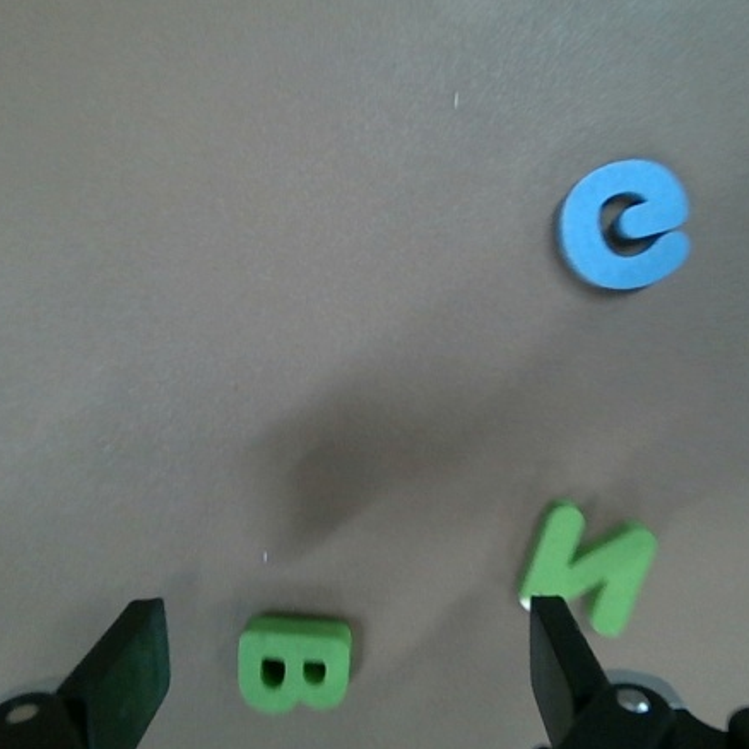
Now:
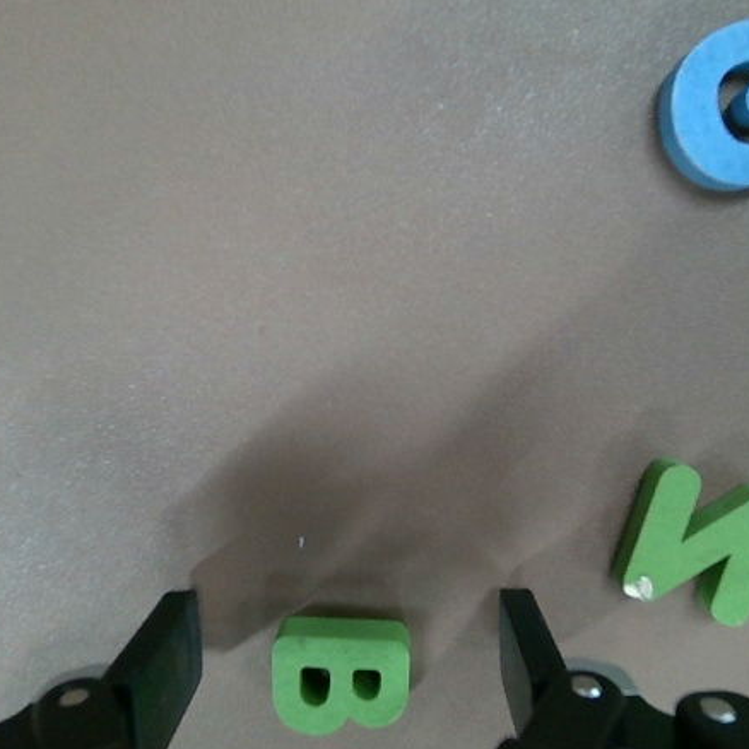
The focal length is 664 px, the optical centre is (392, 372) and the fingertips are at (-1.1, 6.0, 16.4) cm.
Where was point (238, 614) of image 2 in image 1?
[210, 614]
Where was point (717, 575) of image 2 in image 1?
[597, 596]
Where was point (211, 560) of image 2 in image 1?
[188, 569]
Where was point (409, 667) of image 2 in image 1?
[349, 660]
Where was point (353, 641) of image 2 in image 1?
[304, 638]
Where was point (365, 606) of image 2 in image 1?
[315, 609]
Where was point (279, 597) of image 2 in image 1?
[245, 600]
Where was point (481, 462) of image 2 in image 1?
[412, 498]
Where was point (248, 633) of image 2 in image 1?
[219, 629]
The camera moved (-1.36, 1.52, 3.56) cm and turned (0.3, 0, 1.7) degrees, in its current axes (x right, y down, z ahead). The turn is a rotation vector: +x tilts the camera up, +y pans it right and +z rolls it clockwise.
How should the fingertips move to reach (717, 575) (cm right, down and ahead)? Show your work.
In image 1: (597, 596)
Lens distortion: small
With the camera's turn undone = (597, 596) rotated by (-0.3, 0, -1.7) degrees = (604, 594)
Shift in x = 604 - 717 = -113 px
Pixels from centre = 604 - 392 = 212 px
Depth = (focal length × move right - pixels from centre × move ahead) / shift = (664 × (-1.36) - 212 × 3.56) / (-113) = (-903.04 - 754.72) / (-113) = -1657.76 / (-113) = 14.7 cm
Right of the camera = (x - centre x) × depth / focal length = (717 - 392) × 14.7 / 664 = 7.2 cm
Down from the camera = (y - centre y) × depth / focal length = (575 - 372) × 14.7 / 664 = 4.5 cm
Offset = (right, down, depth) - fingertips = (7.2, 4.5, 14.7) - (-1.1, 6.0, 16.4) = (8.3, -1.5, -1.7) cm
Between the fingers? no
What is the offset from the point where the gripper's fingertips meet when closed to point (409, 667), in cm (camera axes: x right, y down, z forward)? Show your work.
In image 1: (349, 660)
Lens distortion: small
With the camera's turn undone = (349, 660) rotated by (-0.3, 0, -1.7) degrees = (358, 665)
Shift in x = 358 - 409 = -51 px
Pixels from centre = 358 - 392 = -34 px
Depth = (focal length × move right - pixels from centre × move ahead) / shift = (664 × (-1.36) - (-34) × 3.56) / (-51) = (-903.04 - (-121.04)) / (-51) = -782 / (-51) = 15.3 cm
Right of the camera = (x - centre x) × depth / focal length = (409 - 392) × 15.3 / 664 = 0.4 cm
Down from the camera = (y - centre y) × depth / focal length = (667 - 372) × 15.3 / 664 = 6.8 cm
Offset = (right, down, depth) - fingertips = (0.4, 6.8, 15.3) - (-1.1, 6.0, 16.4) = (1.5, 0.8, -1.1) cm
Between the fingers? yes
